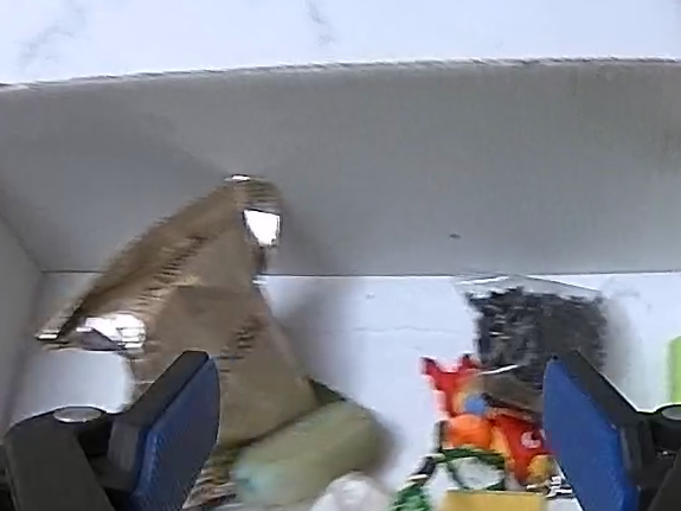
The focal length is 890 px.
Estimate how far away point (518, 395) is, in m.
0.274
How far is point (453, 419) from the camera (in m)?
0.282
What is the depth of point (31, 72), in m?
0.445
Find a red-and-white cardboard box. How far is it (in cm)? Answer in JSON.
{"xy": [624, 178], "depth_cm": 27.8}
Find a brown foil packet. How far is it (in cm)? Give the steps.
Location: (184, 291)
Endpoints: (140, 237), (263, 434)
Span in pixels = sqrt((263 - 140)^2 + (434 - 237)^2) = 232 px
True span: about 7.4 cm
Distance = focal length * true span / span in pixels = 890 * 7.4 / 232 = 28.4 cm
